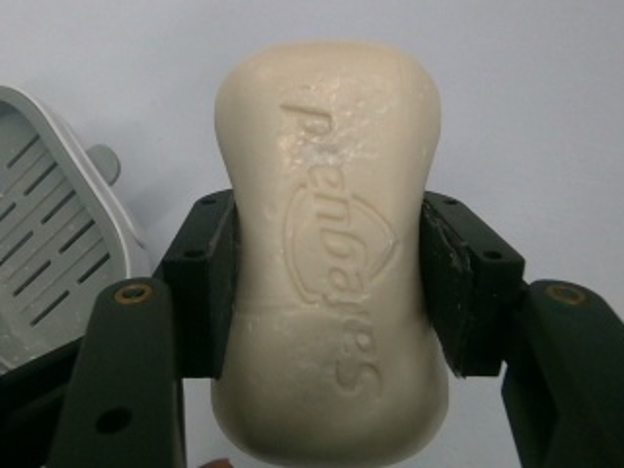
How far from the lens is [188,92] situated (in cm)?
23.1

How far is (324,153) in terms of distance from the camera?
0.081m

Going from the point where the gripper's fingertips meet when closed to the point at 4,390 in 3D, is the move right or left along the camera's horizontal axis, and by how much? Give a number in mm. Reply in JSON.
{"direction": "left", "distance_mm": 46}

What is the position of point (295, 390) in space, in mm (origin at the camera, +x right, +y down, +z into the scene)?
(-3, 29, 79)

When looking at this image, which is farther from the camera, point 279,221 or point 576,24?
point 576,24

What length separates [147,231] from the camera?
215 millimetres

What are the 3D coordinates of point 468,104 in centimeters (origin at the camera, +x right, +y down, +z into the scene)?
(8.4, -7.0, 23.0)

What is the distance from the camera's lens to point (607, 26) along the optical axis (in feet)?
0.779

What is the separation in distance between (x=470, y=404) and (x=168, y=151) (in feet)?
0.646

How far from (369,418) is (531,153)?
0.196 m

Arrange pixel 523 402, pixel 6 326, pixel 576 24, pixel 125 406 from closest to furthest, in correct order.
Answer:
pixel 125 406 → pixel 523 402 → pixel 6 326 → pixel 576 24

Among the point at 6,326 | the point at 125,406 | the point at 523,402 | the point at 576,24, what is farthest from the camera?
the point at 576,24

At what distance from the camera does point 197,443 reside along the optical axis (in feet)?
0.637

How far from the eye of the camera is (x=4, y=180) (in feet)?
0.616

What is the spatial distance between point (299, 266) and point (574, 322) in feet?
0.148

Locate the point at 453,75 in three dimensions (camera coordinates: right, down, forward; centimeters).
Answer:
(7.7, -8.7, 23.3)

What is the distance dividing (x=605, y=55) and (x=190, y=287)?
26.6 centimetres

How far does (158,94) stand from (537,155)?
20.6cm

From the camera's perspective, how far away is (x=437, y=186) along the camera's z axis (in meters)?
0.221

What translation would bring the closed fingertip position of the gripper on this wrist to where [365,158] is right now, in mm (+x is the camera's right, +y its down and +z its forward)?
(9, -10, -26)

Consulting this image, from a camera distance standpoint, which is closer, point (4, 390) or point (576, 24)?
point (4, 390)

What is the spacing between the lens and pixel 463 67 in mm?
234

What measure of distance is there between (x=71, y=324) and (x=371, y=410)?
154 millimetres

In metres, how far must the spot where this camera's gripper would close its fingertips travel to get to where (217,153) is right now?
0.132

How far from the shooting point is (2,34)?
0.780ft

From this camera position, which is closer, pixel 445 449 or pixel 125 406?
pixel 125 406

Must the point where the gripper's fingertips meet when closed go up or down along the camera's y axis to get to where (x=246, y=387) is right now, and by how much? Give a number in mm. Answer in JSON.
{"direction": "down", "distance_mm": 34}
